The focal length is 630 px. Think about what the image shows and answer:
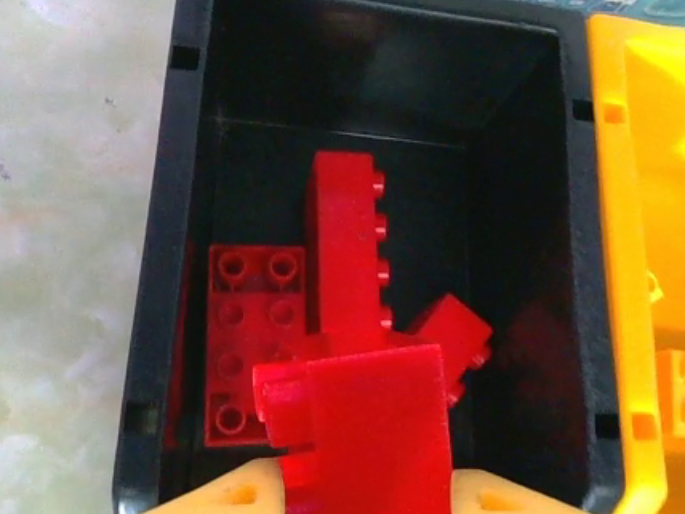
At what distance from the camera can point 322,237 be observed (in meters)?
0.201

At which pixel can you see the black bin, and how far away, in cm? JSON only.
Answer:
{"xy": [159, 284], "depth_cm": 14.6}

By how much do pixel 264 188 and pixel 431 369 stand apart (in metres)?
0.160

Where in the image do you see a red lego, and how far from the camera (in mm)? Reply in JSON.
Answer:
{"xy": [372, 444], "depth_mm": 84}

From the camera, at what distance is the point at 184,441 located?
17.9 cm

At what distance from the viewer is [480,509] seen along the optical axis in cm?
7.5

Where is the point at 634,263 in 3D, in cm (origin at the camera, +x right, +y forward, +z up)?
(8.0, 16.9, -0.2)

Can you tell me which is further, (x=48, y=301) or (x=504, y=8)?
(x=48, y=301)

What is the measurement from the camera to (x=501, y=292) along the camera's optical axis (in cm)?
21.2

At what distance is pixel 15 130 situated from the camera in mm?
229

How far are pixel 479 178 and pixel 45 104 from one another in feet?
0.537

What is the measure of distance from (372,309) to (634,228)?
0.263 ft

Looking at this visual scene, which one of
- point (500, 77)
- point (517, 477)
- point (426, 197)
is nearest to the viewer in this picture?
point (517, 477)

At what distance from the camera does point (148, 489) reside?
0.441 ft

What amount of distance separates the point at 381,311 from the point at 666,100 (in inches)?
4.85

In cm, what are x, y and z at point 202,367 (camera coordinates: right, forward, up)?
(-4.4, 19.9, -3.5)

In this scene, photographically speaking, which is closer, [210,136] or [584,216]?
[584,216]

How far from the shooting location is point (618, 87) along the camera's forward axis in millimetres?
184

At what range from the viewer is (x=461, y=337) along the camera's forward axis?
201 millimetres
